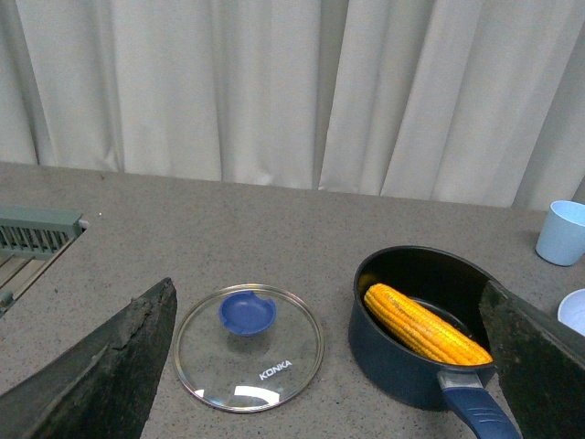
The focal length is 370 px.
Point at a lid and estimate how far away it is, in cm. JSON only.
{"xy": [249, 347], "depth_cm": 41.2}
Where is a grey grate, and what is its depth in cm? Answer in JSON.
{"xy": [32, 232], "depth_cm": 61.3}
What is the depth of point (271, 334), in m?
0.43
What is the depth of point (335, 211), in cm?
67.5
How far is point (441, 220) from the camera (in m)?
0.67
